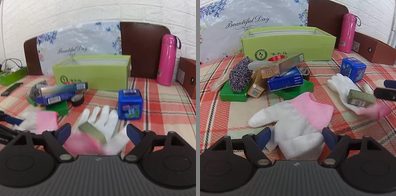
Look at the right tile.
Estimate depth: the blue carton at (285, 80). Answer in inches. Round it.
About 7 in from the camera.

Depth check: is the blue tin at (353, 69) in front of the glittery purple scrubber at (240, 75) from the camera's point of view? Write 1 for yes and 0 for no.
0

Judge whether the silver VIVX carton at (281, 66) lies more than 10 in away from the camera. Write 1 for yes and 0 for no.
0

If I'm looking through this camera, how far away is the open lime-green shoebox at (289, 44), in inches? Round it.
Estimated at 11 in.

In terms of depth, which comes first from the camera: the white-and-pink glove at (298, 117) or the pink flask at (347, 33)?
The white-and-pink glove.

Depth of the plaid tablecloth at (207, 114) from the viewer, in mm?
171 mm from the camera.

